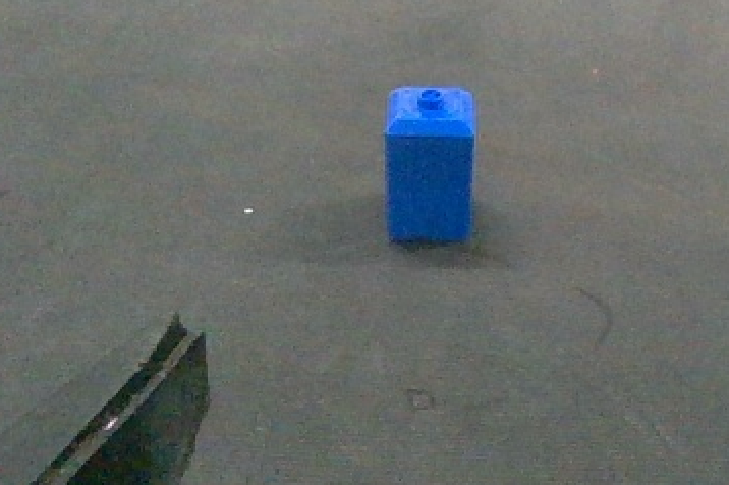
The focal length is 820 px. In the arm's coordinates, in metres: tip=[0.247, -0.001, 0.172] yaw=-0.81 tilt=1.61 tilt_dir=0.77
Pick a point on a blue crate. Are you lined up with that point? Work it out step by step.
Blue crate: at (430, 129)
Going straight down, the gripper lands: below the image
Error right in the image ≈ -0.026 m
Error up in the image ≈ 0.294 m
Image right, in the arm's axes = (cos(yaw), sin(yaw)) = (cos(-0.81), sin(-0.81)) = (0.689, -0.724)
Image up, in the arm's axes = (-sin(yaw), cos(yaw)) = (0.724, 0.689)
Move = error right * image right + error up * image up = -0.026 * (0.689, -0.724) + 0.294 * (0.724, 0.689) = (0.195, 0.221) m
Target = tip + move = (0.247, -0.001) + (0.195, 0.221) = (0.442, 0.220) m
Distance to move = sqrt(0.195^2 + 0.221^2) = 0.295 m
Lined up (within 0.02 m)? 0.295 >= 0.02, so no
